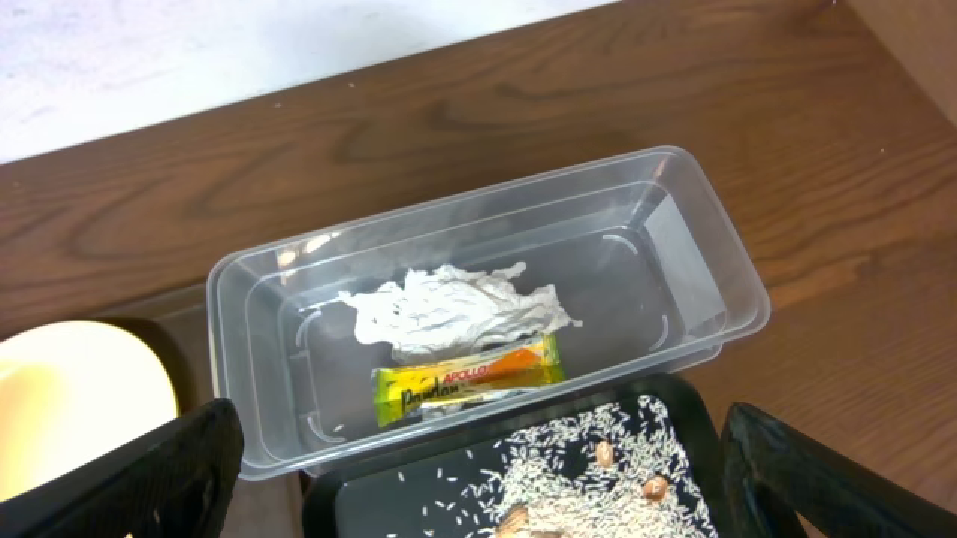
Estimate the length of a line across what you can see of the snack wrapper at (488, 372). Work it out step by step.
Physical size ~ 13.3 cm
Edges: (374, 399), (557, 357)
Size in the image = sqrt((557 - 374)**2 + (399 - 357)**2) = 188 px
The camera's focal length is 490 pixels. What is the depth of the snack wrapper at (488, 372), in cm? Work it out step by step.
Depth = focal length * physical size / size in the image = 490 * 13.3 / 188 = 34.7 cm
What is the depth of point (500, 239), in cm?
37.7
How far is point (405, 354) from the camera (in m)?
0.360
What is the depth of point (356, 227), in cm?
30.8
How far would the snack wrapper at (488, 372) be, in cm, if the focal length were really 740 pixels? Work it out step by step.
Depth = focal length * physical size / size in the image = 740 * 13.3 / 188 = 52.4 cm
